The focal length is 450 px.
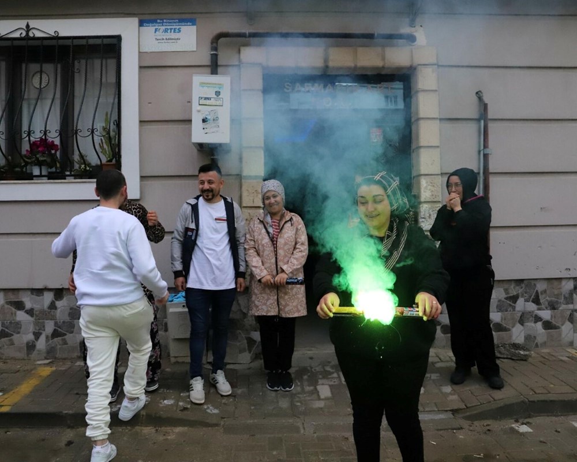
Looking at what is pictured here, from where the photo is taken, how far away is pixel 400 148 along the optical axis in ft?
17.0

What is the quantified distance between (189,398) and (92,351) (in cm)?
122

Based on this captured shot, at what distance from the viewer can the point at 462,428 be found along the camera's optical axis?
360 cm

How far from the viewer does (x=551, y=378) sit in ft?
14.1

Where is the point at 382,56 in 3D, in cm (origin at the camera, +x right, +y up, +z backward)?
(102, 188, -490)

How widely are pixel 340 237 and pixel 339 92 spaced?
100 inches

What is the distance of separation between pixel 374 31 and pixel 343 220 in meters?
2.64

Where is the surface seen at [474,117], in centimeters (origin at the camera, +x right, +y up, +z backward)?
(205, 125, -501)

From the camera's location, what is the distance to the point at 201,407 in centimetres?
386

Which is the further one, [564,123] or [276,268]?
[564,123]

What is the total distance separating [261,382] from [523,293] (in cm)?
309

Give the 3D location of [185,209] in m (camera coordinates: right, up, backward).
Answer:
(-0.95, 0.20, -4.19)

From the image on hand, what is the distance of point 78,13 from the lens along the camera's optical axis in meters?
4.91

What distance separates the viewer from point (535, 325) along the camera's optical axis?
5.14 metres

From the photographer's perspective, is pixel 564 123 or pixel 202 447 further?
pixel 564 123

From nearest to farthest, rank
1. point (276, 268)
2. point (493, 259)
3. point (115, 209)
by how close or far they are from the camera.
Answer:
point (115, 209), point (276, 268), point (493, 259)

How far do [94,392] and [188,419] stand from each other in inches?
36.8

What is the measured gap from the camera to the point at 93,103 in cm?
514

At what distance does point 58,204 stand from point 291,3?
3.28 metres

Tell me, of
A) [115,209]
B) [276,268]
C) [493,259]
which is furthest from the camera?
[493,259]

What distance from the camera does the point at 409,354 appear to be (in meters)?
2.42

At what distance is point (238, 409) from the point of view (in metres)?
3.88
